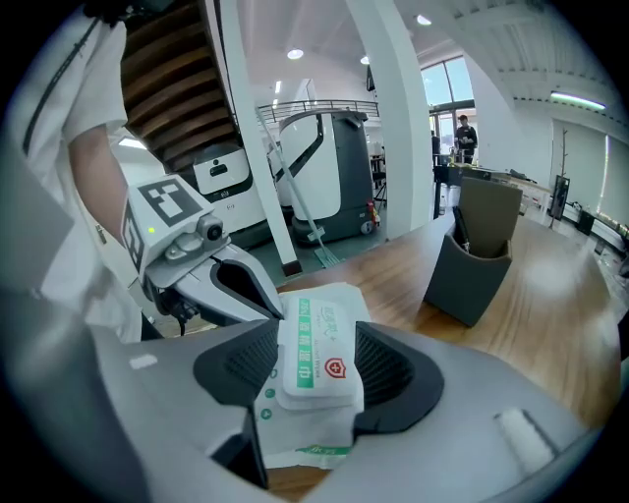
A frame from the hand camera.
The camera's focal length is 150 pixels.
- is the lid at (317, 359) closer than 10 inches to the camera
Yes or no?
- Yes.
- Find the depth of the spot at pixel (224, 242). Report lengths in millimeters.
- I'd estimate 158 millimeters.
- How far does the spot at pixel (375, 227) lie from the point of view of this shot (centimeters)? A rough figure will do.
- Maybe 129 centimeters.
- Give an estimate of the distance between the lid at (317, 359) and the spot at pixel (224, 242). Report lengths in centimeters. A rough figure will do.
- Roughly 16 centimeters.
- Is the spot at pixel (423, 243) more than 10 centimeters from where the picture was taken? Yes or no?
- Yes.
